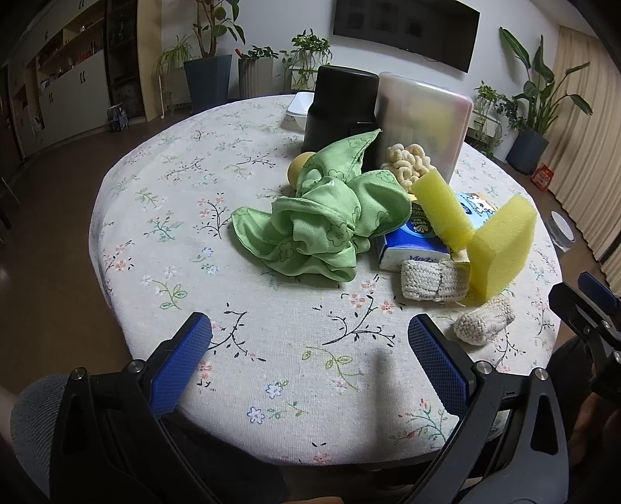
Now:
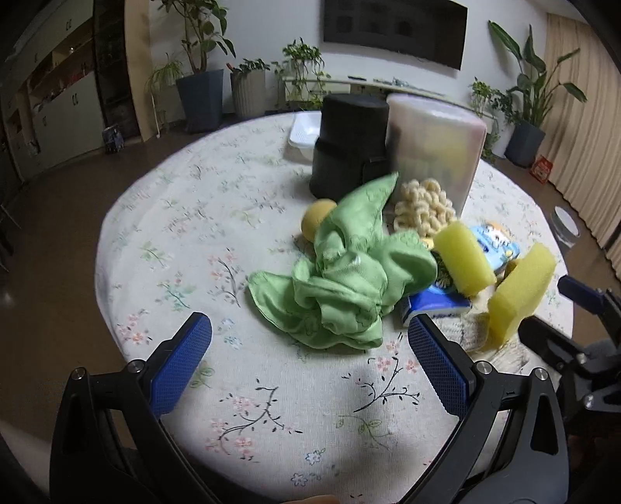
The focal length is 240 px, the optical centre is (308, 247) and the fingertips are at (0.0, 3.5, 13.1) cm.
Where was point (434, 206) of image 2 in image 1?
[417, 168]
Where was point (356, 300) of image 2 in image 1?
[326, 213]
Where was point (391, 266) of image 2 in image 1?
[365, 197]
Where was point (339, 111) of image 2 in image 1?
[331, 78]
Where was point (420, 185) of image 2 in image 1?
[404, 148]
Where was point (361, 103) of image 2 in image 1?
[353, 73]
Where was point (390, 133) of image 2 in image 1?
[379, 103]
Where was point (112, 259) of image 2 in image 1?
[108, 203]
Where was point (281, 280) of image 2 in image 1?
[263, 216]
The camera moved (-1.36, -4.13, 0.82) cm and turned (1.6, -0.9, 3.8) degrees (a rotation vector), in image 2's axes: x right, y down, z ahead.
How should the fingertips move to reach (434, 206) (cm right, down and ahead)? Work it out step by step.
Match in image 1: (417, 168)
Lens distortion: too large to triangulate
Estimated depth ≈ 20.5 cm
Right of the camera ≈ 12.1 cm
Down from the camera ≈ -4.0 cm
Offset = (right, down, depth) - fingertips = (12.1, -4.0, 20.5) - (0.0, 3.5, 13.1) = (12.1, -7.5, 7.4) cm
Between the fingers? no
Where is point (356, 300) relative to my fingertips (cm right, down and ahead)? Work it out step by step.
Match in image 1: (326, 213)
Lens distortion: small
Without the rotation = (326, 213) rotated by (-1.6, 0.9, -3.8) degrees = (328, 219)
Shift in y = 219 - 300 = -81 px
Pixels from centre = 219 - 247 = -28 px
Depth = (focal length · move down - pixels from centre · move ahead) / shift = (240 · (-4.13) - (-28) · 0.82) / (-81) = (-991.2 - (-22.96)) / (-81) = -968.24 / (-81) = 12.0 cm
Right of the camera = (x - centre x) · depth / focal length = (356 - 308) · 12.0 / 240 = 2.4 cm
Down from the camera = (y - centre y) · depth / focal length = (300 - 247) · 12.0 / 240 = 2.6 cm
Offset = (right, down, depth) - fingertips = (2.4, 2.6, 12.0) - (0.0, 3.5, 13.1) = (2.4, -0.9, -1.1) cm
Between the fingers? maybe
